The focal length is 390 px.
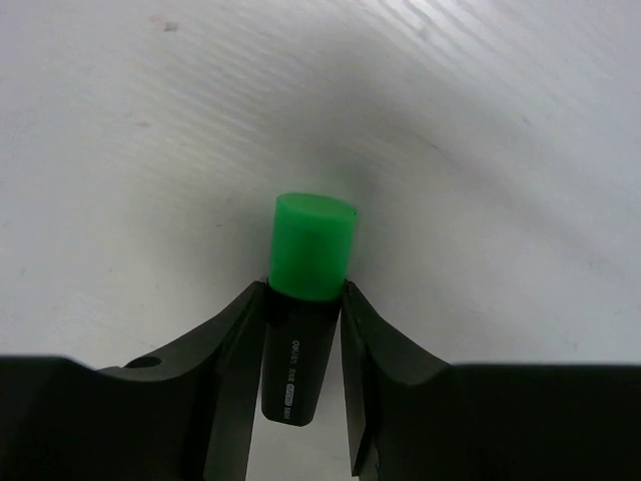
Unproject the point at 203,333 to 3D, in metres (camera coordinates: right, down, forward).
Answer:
(-0.027, 0.020, 0.091)

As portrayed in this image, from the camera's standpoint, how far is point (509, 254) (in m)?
0.14

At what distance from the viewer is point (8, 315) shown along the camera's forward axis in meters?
0.17

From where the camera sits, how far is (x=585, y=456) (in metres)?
0.03

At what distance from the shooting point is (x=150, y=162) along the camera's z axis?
0.14 meters

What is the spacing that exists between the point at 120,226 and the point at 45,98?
1.90 inches

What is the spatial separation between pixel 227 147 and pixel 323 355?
8.2 centimetres

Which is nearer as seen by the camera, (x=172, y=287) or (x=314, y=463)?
(x=172, y=287)

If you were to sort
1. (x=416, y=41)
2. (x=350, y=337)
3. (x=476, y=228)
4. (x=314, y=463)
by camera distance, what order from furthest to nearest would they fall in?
(x=314, y=463), (x=476, y=228), (x=416, y=41), (x=350, y=337)

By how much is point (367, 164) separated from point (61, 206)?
114 millimetres

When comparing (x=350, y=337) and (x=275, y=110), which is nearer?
(x=350, y=337)

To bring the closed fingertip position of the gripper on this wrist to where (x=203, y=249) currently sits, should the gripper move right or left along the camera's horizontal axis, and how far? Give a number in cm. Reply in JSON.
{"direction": "left", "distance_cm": 3.8}

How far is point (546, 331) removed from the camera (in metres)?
0.16

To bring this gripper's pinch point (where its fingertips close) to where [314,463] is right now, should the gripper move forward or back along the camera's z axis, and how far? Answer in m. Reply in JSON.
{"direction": "forward", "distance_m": 0.053}

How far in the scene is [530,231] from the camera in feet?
0.45

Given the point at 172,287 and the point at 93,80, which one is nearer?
the point at 93,80

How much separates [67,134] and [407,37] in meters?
0.12

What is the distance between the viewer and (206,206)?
0.14 meters

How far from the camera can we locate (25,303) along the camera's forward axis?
0.553 ft

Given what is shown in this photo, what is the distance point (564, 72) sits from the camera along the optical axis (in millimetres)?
114

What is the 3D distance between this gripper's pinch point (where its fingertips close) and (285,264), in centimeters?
2.3

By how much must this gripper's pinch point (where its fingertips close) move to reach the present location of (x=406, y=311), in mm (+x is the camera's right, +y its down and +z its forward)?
(41, 9, 8)

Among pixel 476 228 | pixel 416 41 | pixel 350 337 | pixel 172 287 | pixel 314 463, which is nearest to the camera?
pixel 350 337

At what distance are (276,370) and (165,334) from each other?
0.10 meters

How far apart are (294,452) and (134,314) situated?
10.9cm

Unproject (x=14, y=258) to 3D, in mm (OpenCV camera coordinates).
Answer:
(-125, 5, 158)

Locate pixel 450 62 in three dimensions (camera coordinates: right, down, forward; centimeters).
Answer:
(3.8, -5.4, 11.5)
